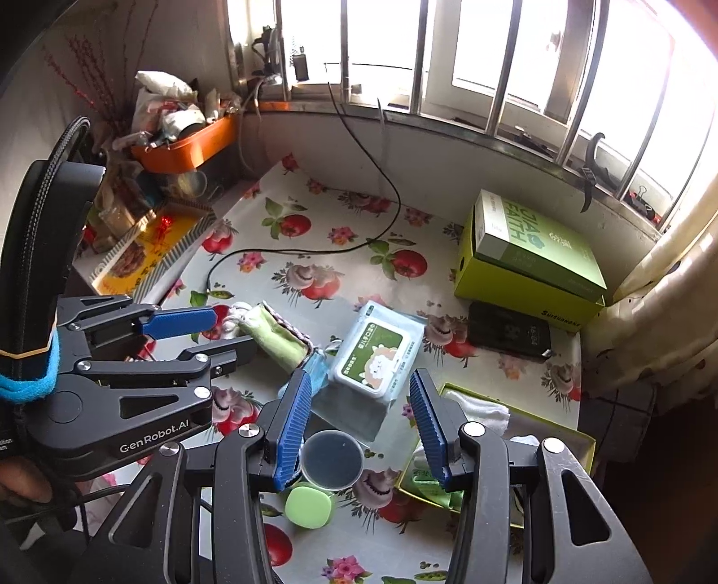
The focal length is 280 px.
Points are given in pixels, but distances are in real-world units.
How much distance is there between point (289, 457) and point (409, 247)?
1.605 ft

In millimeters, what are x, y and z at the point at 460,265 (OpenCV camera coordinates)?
(177, -70, 454)

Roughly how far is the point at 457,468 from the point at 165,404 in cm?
10.8

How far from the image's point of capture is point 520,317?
42.5 centimetres

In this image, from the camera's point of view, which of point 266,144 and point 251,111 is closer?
point 251,111

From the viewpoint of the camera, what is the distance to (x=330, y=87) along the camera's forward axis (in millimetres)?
418

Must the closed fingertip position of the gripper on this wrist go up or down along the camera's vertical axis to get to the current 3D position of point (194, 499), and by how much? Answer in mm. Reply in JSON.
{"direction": "down", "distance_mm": 21}

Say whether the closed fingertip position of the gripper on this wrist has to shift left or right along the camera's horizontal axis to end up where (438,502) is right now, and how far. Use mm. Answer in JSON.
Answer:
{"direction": "right", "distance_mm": 93}

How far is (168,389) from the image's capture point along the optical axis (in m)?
0.090

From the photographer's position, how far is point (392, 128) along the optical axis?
439 millimetres

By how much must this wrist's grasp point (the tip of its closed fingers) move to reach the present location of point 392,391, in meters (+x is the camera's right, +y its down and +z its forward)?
(0.039, 0.063, 0.178)

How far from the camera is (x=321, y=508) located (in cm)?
23.3

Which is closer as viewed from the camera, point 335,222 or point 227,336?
point 227,336

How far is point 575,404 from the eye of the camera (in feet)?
1.106

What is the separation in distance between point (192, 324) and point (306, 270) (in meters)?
0.328

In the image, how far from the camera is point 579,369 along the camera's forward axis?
1.223 feet

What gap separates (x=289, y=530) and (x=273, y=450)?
31.6cm

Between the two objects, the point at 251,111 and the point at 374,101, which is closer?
the point at 374,101

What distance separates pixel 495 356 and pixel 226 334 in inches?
16.22

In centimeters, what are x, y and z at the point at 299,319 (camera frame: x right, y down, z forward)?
(-9.2, 2.2, 43.0)

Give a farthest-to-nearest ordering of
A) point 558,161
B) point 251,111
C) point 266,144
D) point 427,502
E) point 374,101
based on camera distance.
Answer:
point 266,144, point 251,111, point 374,101, point 558,161, point 427,502

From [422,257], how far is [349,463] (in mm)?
380

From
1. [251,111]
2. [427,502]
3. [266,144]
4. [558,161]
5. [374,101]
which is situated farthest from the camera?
[266,144]

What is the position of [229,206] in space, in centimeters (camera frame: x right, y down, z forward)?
(-32.2, -24.8, 61.0)

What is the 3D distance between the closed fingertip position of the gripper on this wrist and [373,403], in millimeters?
190

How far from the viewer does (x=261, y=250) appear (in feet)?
1.675

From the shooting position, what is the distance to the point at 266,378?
1.230 feet
